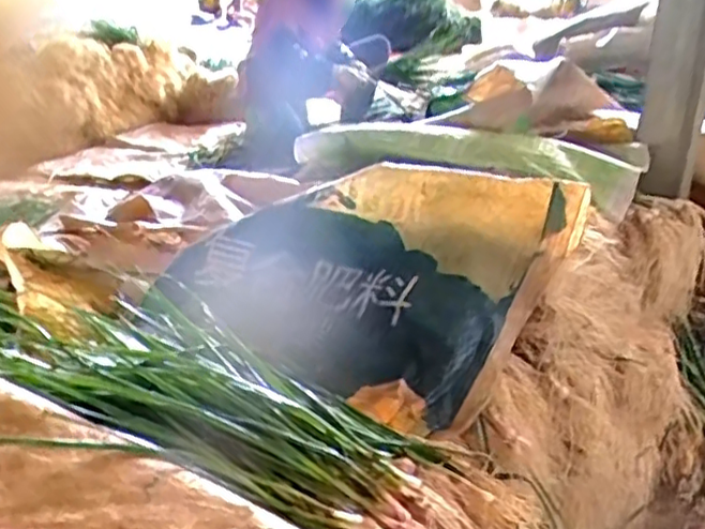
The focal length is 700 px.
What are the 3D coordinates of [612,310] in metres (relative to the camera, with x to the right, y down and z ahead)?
(0.337, 0.059, 0.912)

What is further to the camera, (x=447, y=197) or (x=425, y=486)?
(x=447, y=197)

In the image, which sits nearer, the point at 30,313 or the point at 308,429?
the point at 308,429

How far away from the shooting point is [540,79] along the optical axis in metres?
1.096

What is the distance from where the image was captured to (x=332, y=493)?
564 mm

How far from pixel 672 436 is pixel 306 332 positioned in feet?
1.964

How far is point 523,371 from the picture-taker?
0.838 metres

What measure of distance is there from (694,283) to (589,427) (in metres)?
0.407

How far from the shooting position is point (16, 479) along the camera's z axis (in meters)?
0.515

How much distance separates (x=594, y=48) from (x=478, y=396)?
83.31 inches

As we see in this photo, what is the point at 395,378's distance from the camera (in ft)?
2.594

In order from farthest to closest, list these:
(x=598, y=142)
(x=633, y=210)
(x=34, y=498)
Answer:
1. (x=598, y=142)
2. (x=633, y=210)
3. (x=34, y=498)

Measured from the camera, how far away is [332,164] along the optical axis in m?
1.169

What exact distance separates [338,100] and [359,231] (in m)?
1.791

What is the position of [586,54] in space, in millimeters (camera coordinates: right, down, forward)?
(857, -770, 2574)

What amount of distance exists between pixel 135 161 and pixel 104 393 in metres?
2.193

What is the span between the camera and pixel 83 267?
1.372 m

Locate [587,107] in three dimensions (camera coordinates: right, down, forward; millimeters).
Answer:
(431, -288, 1289)

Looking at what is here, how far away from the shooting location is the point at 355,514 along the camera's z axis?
554mm

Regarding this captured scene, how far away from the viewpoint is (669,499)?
105.6 centimetres

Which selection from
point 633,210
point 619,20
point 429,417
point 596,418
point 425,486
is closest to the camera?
point 425,486

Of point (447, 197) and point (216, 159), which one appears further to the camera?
point (216, 159)

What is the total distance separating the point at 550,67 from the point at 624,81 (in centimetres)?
107.6
